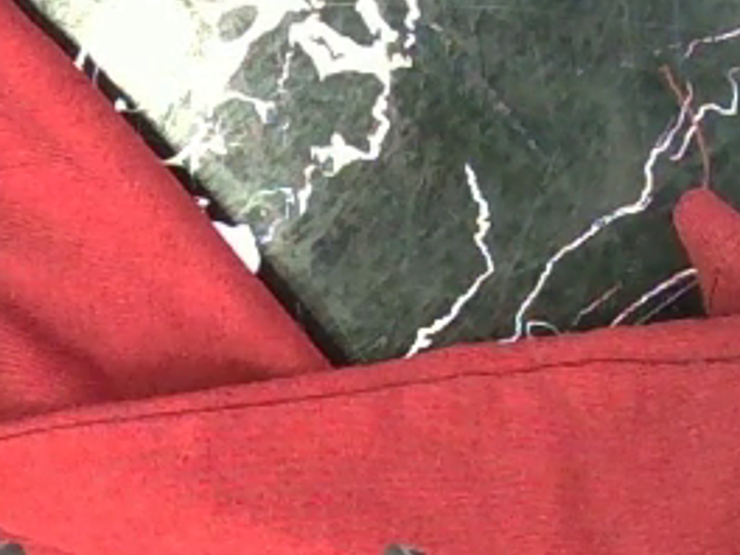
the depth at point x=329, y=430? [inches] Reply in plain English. 8.4 inches from the camera.
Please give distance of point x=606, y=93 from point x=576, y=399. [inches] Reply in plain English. My estimate is 2.3 inches.
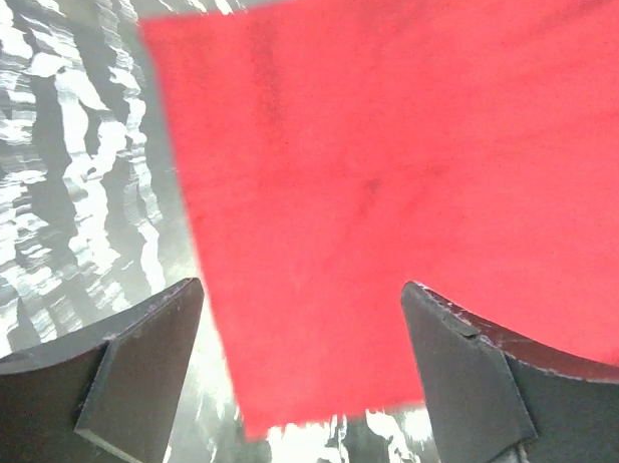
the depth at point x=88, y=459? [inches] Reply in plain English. 3.0 inches from the camera.
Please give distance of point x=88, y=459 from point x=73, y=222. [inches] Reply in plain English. My estimate is 10.4 inches.
